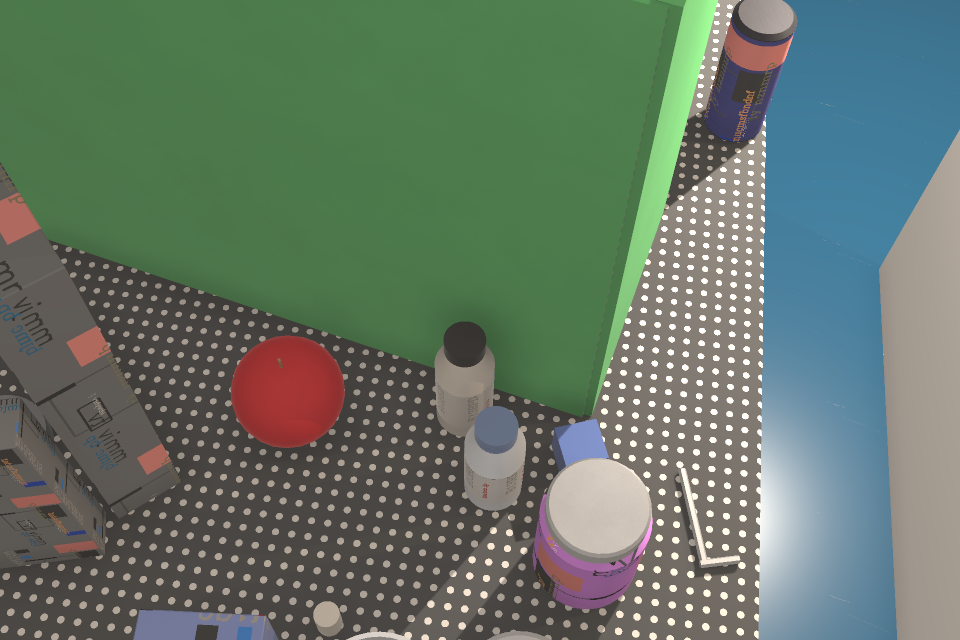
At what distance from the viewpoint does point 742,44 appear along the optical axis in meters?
0.922

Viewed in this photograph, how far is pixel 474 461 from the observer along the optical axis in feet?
2.548

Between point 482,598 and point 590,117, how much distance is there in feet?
1.235

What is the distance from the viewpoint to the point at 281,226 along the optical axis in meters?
0.798

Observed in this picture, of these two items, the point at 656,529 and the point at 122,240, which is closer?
the point at 656,529

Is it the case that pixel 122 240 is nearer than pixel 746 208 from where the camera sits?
Yes

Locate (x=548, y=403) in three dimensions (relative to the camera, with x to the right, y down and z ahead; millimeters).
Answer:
(54, 65, 877)

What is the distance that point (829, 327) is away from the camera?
1.643 meters

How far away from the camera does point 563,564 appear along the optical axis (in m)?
0.732

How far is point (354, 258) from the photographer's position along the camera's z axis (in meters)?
0.798

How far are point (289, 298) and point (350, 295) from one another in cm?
6.6

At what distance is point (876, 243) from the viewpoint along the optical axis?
1.721 metres

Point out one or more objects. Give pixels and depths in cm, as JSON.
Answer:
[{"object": "can", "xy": [749, 68], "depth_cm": 93.7}, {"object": "hex key", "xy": [697, 530], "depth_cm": 82.5}]

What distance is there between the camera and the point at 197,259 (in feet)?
2.911

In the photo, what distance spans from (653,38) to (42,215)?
59.2cm

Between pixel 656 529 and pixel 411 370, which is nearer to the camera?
pixel 656 529

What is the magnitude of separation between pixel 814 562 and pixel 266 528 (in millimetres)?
882

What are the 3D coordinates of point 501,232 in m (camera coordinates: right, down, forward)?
(0.014, -0.055, 0.706)
